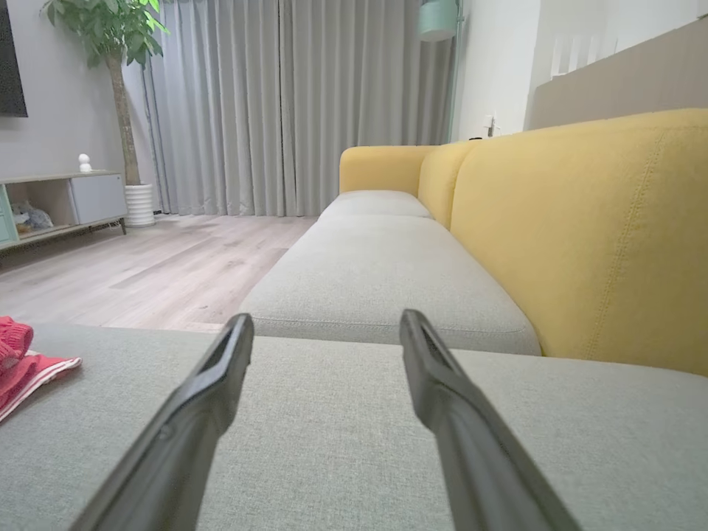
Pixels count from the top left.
**Question:** the depth at the point at column 675, row 436?
**Answer:** 0.32 m.

**Question:** Depth to the point at column 22, row 53, please.
**Answer:** Its depth is about 2.25 m.

**Question:** Give an estimate of the distance between the point at column 352, row 114 and the point at column 506, row 462.
**Answer:** Close to 3.80 m.

**Question:** What's the depth to the point at column 506, row 462?
**Answer:** Depth: 0.06 m.

**Question:** Please report the distance between the lens and the point at column 65, row 166.
**Answer:** Looks like 2.61 m.

**Question:** For the point at column 352, row 114 and the point at column 422, row 244, whose distance to the camera is larger?
**Answer:** I'd go with the point at column 352, row 114.

